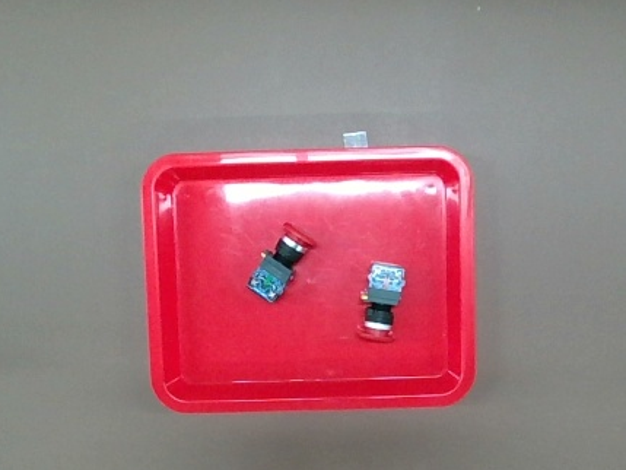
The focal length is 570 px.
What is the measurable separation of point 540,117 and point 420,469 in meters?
0.396

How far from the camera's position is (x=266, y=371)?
59.9cm

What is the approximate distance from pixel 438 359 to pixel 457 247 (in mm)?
122

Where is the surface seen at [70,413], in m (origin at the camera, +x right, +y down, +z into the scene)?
(-0.263, 0.195, 0.612)

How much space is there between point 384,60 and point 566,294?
0.312 meters

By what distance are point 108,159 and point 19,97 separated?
0.370ft

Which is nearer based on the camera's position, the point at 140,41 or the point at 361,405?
the point at 361,405

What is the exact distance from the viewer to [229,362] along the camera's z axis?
60.2 centimetres

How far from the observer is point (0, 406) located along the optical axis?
0.615m

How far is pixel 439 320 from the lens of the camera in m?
0.591

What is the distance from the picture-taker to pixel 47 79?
61.6 centimetres

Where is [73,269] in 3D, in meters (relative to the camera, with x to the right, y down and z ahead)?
(-0.254, 0.037, 0.613)

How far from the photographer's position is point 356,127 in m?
0.599

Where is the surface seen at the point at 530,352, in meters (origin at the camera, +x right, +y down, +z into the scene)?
(0.233, 0.126, 0.586)

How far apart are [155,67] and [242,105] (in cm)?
9.9

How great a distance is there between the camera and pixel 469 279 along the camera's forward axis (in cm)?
56.9

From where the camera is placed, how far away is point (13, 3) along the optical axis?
61.9 centimetres

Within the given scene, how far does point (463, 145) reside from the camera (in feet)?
1.946

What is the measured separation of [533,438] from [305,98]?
0.437 meters
